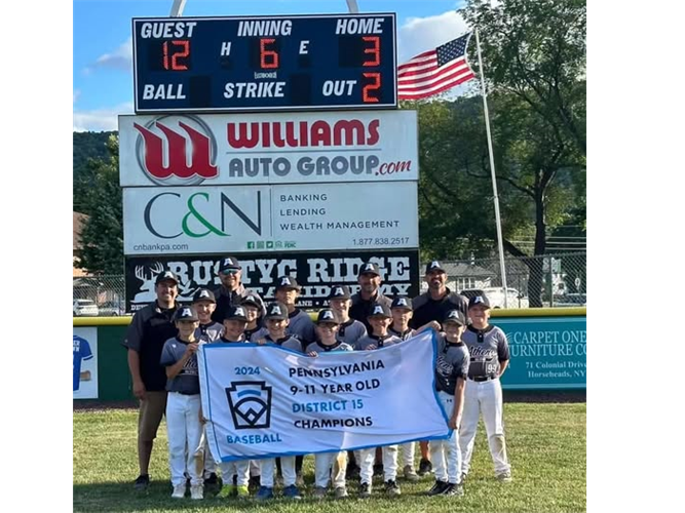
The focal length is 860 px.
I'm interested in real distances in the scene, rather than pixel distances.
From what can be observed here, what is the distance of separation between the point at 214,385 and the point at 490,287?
1691 centimetres

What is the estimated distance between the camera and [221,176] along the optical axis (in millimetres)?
11868

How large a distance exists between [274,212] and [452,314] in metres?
4.44

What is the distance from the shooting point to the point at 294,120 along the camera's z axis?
11.7m

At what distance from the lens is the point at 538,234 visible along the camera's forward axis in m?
34.1

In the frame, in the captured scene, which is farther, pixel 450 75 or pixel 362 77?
pixel 450 75

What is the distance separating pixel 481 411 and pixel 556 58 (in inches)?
1048

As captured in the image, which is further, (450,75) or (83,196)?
(83,196)

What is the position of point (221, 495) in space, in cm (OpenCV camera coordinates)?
(-112, 220, 791)

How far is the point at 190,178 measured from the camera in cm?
1185

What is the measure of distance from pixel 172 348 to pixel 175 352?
5cm

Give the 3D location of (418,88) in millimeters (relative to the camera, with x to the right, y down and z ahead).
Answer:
(1342, -2965, 15185)

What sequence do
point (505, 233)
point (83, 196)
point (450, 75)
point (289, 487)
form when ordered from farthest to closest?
point (83, 196) > point (505, 233) > point (450, 75) > point (289, 487)

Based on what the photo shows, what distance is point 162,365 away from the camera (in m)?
8.18

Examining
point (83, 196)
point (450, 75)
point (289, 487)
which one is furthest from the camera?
point (83, 196)

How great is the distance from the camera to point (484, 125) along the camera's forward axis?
112ft

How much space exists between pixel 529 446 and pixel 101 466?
496cm

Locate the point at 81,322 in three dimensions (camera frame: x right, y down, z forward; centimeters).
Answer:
(-425, 108, 1392)

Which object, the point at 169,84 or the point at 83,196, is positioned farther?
the point at 83,196

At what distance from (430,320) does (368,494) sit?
1.92m

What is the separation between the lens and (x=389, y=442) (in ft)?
25.7

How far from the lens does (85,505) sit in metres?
7.80

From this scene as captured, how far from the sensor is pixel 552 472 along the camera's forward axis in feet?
28.9
